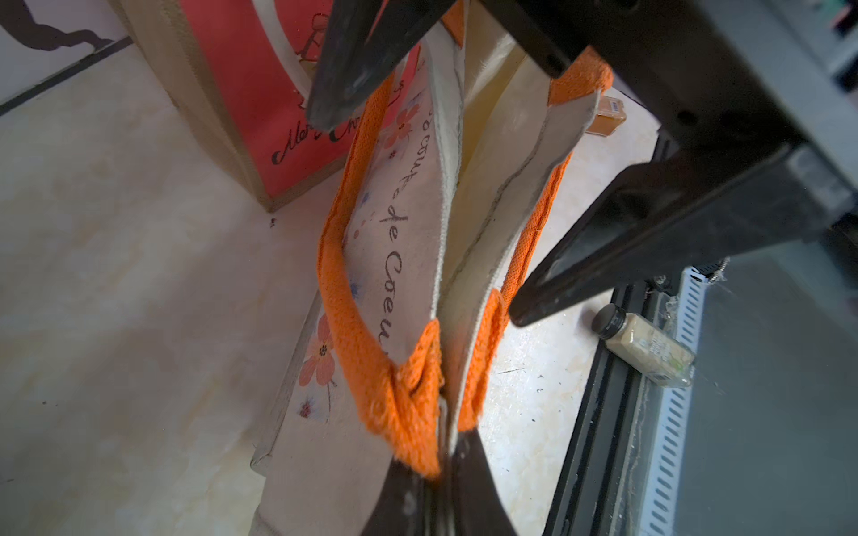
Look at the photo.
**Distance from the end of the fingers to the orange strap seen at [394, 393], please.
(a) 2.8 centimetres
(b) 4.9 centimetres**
(a) 2.8 centimetres

